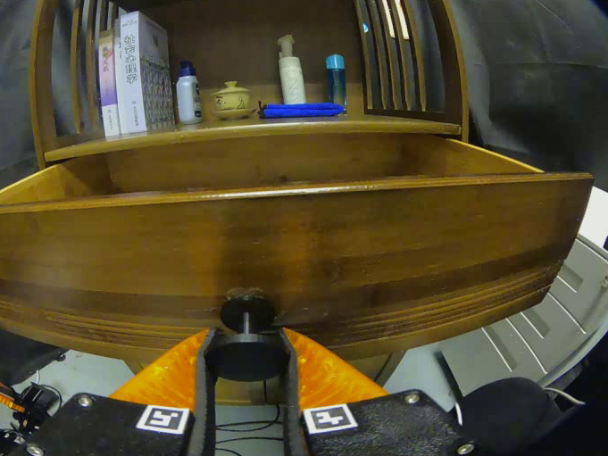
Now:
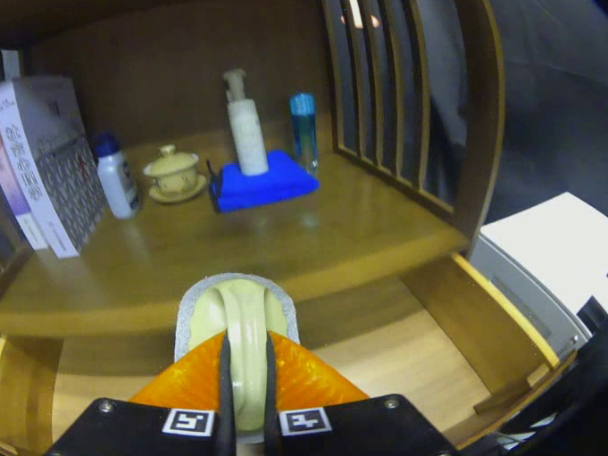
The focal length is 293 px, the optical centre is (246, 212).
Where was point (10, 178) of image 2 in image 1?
[110, 76]
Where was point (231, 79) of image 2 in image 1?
[283, 43]
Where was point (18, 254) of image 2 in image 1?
[92, 133]
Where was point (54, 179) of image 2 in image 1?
[146, 78]
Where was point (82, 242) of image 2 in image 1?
[151, 126]
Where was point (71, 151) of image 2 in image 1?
[159, 72]
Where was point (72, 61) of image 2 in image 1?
[168, 24]
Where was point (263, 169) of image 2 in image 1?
[302, 102]
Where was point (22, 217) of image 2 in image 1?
[107, 107]
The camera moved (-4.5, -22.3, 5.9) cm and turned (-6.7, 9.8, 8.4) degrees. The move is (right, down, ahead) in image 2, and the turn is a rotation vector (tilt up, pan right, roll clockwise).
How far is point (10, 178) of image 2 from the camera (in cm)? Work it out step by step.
Same point in image 1: (110, 76)
Lens distortion: too large to triangulate
Estimated depth ≈ 27.9 cm
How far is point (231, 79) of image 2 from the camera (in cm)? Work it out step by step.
Same point in image 1: (283, 43)
Lens distortion: too large to triangulate
Estimated depth ≈ 37.7 cm
